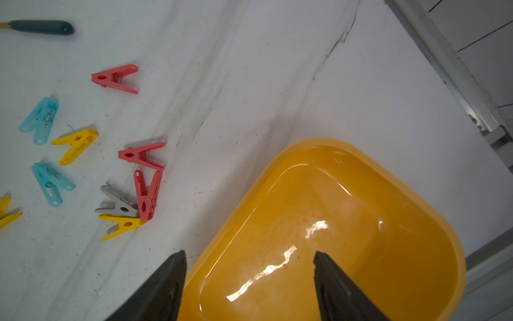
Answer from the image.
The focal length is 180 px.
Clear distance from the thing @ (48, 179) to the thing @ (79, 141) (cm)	1.6
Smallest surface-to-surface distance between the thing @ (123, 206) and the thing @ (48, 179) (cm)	4.5
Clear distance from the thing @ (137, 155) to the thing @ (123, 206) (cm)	3.7
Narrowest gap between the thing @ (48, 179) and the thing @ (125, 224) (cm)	5.4
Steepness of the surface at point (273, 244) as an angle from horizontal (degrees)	0
